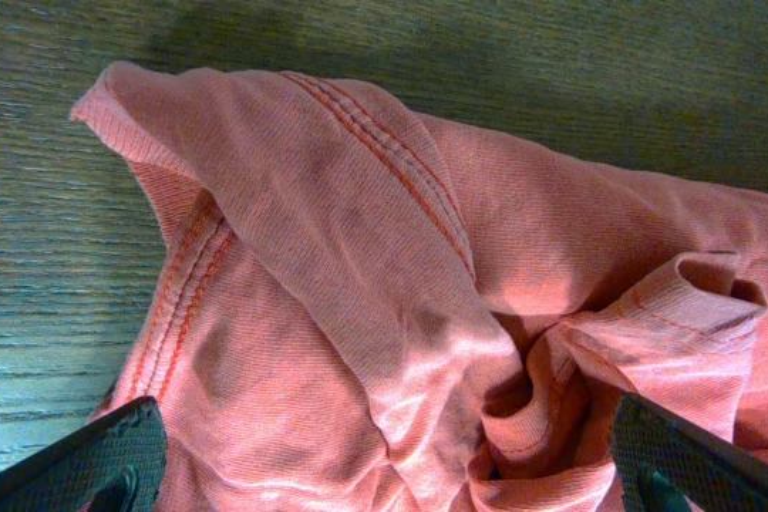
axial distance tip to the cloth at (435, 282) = 1.0 cm
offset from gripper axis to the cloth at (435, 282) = 1.0 cm to the right / 2.7 cm up
